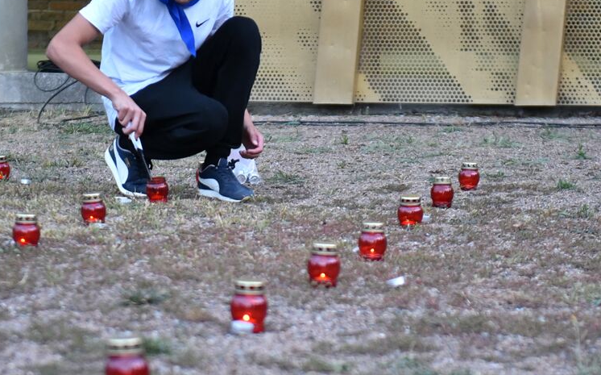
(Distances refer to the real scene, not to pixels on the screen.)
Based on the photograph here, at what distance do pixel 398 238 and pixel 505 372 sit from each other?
2.05 meters

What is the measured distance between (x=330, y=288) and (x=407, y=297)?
0.28 metres

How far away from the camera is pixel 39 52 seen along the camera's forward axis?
1572 cm

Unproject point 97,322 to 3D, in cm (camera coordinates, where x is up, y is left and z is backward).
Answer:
(-42, 63, -393)

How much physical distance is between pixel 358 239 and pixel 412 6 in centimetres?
581

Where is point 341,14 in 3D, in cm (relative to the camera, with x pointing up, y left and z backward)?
(146, -34, -1079)

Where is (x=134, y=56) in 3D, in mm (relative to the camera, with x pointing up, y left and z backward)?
(647, 824, -6257)

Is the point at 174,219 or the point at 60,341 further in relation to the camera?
the point at 174,219

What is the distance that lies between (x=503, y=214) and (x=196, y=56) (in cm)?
172

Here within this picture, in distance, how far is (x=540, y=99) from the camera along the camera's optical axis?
34.8 ft

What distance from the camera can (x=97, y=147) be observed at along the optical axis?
8.71m

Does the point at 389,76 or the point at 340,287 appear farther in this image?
the point at 389,76

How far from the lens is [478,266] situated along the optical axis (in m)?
4.92

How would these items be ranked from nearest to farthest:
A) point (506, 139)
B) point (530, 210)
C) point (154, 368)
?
point (154, 368), point (530, 210), point (506, 139)

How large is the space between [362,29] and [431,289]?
6679 mm

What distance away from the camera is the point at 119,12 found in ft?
19.5

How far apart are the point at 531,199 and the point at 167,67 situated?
199cm

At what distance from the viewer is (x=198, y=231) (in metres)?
5.46

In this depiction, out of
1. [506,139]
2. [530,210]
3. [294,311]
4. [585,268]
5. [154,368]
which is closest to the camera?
[154,368]

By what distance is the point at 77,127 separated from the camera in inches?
389

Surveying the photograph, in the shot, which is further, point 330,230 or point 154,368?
point 330,230

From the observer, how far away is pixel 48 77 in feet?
37.0

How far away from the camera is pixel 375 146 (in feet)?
29.4
